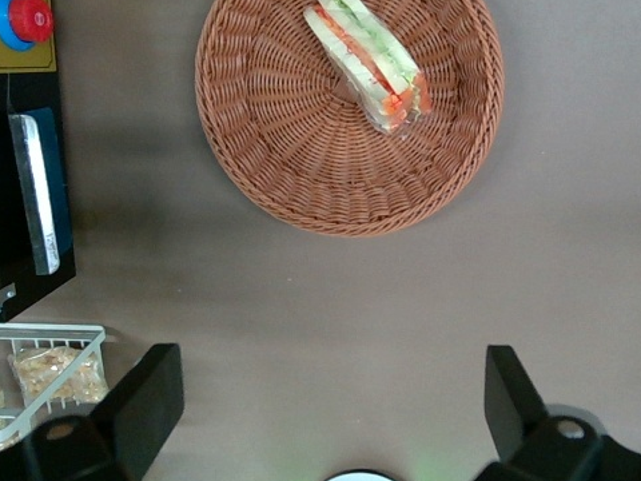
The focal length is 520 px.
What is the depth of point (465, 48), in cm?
50.0
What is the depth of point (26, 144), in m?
0.460
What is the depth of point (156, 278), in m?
0.618
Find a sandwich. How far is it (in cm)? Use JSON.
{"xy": [386, 79], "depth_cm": 42.2}
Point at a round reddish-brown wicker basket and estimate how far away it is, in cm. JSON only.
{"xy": [294, 140], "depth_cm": 55.1}
